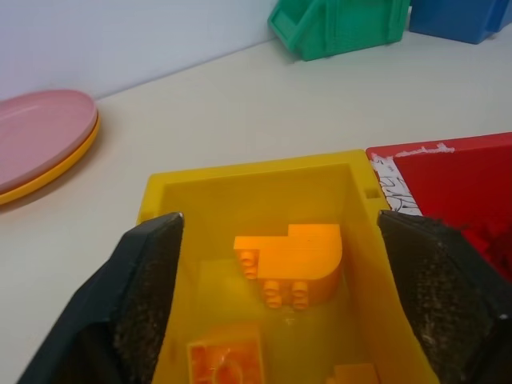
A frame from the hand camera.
[request] Would the block near column 293, row 261 be narrow enough for fingers opened to 4 centimeters?
[reply] no
[request] Relative to the photo, should the block near column 293, row 261 be pushed down or up so it arrives at the bin near column 247, row 180?
[reply] up
